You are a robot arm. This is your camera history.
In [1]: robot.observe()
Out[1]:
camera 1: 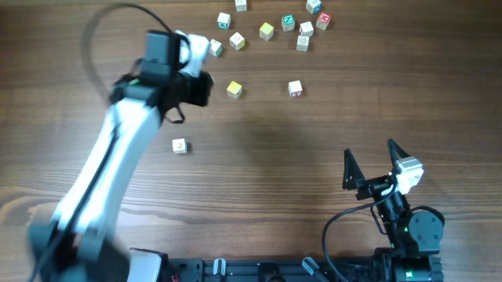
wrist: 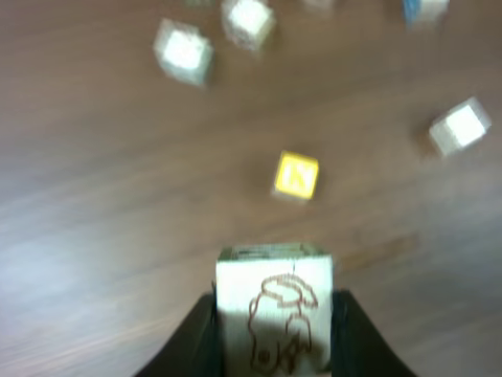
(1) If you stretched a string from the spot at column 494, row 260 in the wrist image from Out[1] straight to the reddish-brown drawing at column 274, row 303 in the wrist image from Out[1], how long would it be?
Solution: I'd say 11.6 inches.
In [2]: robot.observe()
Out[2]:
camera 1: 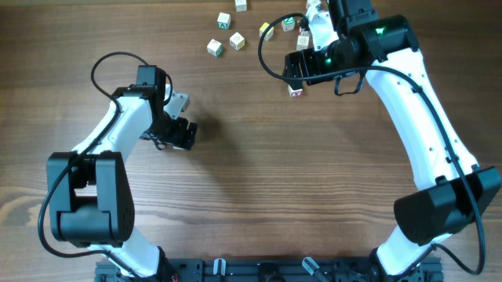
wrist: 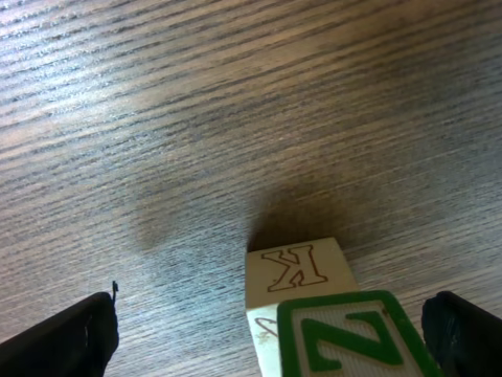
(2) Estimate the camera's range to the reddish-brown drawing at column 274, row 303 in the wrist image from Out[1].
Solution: I'd say 3.3 inches.
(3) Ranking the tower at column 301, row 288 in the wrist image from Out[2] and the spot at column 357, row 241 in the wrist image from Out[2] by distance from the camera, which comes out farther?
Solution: The spot at column 357, row 241 in the wrist image from Out[2] lies farther out.
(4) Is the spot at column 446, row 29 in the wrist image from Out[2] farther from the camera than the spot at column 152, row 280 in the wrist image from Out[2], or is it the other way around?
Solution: The spot at column 152, row 280 in the wrist image from Out[2] is the more distant one.
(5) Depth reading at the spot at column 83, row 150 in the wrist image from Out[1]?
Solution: About 11.4 inches from the camera.
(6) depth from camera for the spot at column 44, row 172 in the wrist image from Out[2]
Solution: 4.2 inches from the camera.
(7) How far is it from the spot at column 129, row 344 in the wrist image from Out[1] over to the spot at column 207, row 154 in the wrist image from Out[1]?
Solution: 6.3 inches
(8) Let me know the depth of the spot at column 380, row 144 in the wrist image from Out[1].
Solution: About 11.8 inches from the camera.
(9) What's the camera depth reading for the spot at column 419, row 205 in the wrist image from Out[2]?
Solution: Estimated at 4.3 inches.
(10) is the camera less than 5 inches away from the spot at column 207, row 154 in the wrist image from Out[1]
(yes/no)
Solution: no
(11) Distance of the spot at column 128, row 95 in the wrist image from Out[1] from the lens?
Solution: Looks like 11.8 inches.
